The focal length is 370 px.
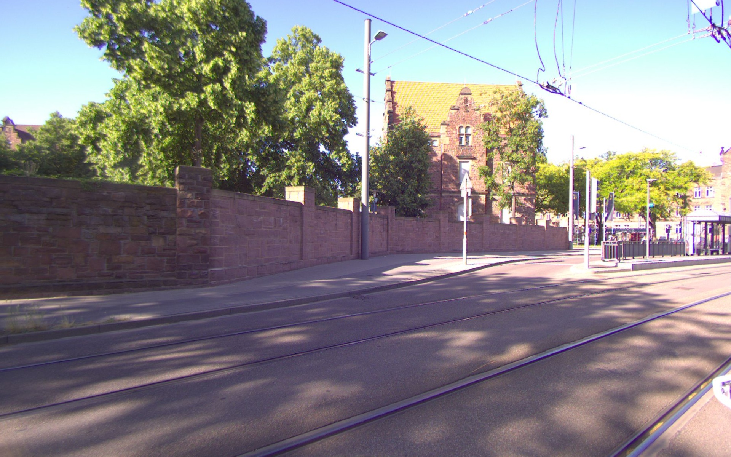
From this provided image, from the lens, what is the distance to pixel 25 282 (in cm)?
726

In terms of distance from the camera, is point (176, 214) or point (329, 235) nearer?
point (176, 214)

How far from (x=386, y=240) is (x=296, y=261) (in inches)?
361

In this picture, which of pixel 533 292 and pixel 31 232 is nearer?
pixel 31 232

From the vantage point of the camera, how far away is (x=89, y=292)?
25.7 ft

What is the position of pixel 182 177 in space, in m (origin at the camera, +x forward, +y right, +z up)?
(8.79, -4.35, 1.21)

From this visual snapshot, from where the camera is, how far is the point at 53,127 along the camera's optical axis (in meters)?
60.5

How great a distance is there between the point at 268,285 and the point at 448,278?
232 inches

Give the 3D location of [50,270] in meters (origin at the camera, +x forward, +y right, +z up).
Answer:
(7.56, -6.41, -0.77)

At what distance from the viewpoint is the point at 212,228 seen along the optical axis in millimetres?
9245

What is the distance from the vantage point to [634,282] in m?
12.1

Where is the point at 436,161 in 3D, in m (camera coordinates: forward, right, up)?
(43.95, 7.96, 7.82)

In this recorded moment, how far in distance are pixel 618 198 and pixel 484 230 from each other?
30925 mm

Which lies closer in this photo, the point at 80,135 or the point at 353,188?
the point at 80,135

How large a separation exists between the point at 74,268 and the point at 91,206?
4.20 feet

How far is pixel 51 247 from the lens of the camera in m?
7.54

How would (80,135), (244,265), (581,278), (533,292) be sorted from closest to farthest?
(533,292)
(244,265)
(581,278)
(80,135)

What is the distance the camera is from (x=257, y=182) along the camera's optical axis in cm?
3628

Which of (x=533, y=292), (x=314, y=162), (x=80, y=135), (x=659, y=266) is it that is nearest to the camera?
(x=533, y=292)

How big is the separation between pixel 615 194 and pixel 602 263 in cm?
4168

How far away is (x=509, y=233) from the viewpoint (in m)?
30.1

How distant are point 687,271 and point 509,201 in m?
24.8

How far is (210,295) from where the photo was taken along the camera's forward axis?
7.81 meters
